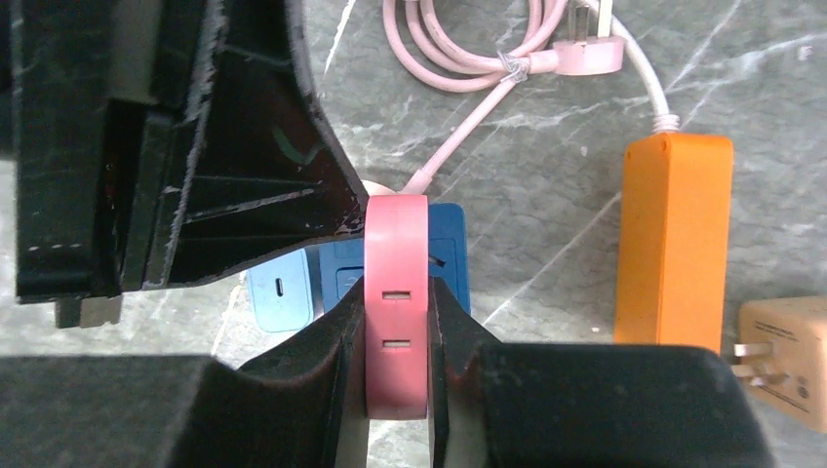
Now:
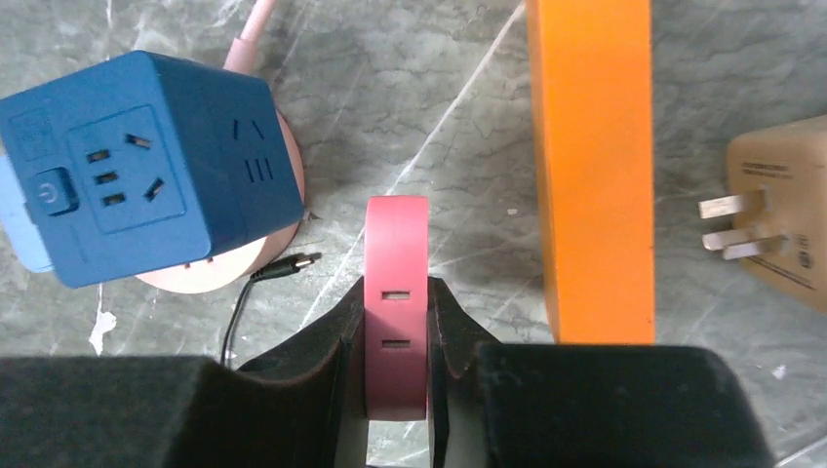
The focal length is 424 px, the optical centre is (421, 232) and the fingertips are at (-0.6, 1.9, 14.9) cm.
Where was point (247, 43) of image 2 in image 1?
[427, 175]
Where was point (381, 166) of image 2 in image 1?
[504, 282]
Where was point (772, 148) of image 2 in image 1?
[781, 318]
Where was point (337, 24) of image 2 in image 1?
[491, 176]
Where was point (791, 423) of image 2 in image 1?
out of view
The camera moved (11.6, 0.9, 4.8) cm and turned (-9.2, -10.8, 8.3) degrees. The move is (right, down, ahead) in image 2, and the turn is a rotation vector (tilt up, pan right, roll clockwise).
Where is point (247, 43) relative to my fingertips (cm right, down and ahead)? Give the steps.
Match in image 1: (427, 175)
Lens distortion: small
Corrected for the turn = (427, 175) rotated by (9.2, 10.8, -8.3) degrees = (496, 95)
Parallax in x = 496 - 247 = 249 px
Pixels from centre = 496 - 421 = 75 px
Depth = (focal length · move right - pixels from centre · move ahead) / parallax = (424 · 11.6 - 75 · 4.8) / 249 = (4918.4 - 360) / 249 = 4558.4 / 249 = 18.3 cm
Right of the camera = (x - centre x) · depth / focal length = (247 - 421) · 18.3 / 424 = -7.5 cm
Down from the camera = (y - centre y) · depth / focal length = (43 - 232) · 18.3 / 424 = -8.2 cm
Offset = (right, down, depth) - fingertips = (-7.5, -8.2, 18.3) - (-0.6, 1.9, 14.9) = (-6.9, -10.1, 3.4) cm
Between the fingers? no
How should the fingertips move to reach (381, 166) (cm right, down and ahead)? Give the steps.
Match in image 1: (504, 282)
Lens distortion: small
Corrected for the turn = (504, 282) rotated by (9.2, 10.8, -8.3) degrees = (592, 195)
Parallax in x = 592 - 381 = 211 px
Pixels from centre = 592 - 421 = 171 px
Depth = (focal length · move right - pixels from centre · move ahead) / parallax = (424 · 11.6 - 171 · 4.8) / 211 = (4918.4 - 820.8) / 211 = 4097.6 / 211 = 19.4 cm
Right of the camera = (x - centre x) · depth / focal length = (381 - 421) · 19.4 / 424 = -1.8 cm
Down from the camera = (y - centre y) · depth / focal length = (166 - 232) · 19.4 / 424 = -3.0 cm
Offset = (right, down, depth) - fingertips = (-1.8, -3.0, 19.4) - (-0.6, 1.9, 14.9) = (-1.2, -4.9, 4.5) cm
Between the fingers? no
